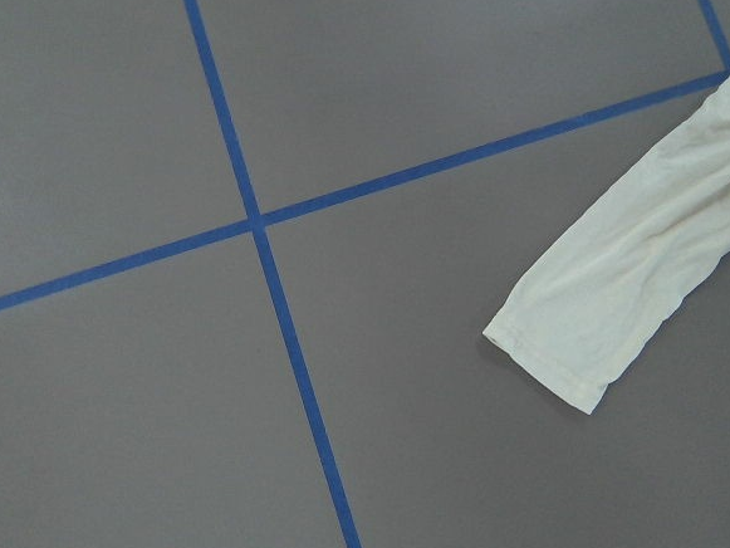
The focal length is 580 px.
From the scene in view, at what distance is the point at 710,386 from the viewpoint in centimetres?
43.4

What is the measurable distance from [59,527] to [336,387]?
22.0 cm

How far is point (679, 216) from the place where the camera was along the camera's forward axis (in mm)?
444

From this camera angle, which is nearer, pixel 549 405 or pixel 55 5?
pixel 549 405

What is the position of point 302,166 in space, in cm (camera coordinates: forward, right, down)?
(45.6, -4.9, -8.3)

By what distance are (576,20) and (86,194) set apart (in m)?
0.412

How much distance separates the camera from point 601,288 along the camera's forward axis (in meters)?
0.438

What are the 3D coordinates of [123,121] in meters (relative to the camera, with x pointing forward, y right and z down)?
(0.460, -0.188, -0.119)

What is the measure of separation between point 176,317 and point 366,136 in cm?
20.1

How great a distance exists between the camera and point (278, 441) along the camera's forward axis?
1.403 ft

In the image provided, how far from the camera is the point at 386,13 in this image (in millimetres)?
473

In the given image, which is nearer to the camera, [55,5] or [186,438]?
[186,438]

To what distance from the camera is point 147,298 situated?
1.448 ft

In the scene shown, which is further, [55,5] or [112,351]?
[55,5]

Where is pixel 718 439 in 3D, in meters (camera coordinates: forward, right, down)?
(0.428, 0.263, 0.123)

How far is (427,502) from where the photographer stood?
0.423 metres

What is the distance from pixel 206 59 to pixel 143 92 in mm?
55

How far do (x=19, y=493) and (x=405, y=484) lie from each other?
27.8 centimetres

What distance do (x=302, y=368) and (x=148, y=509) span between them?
0.147 metres

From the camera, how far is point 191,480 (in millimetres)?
424

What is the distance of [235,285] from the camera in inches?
17.44
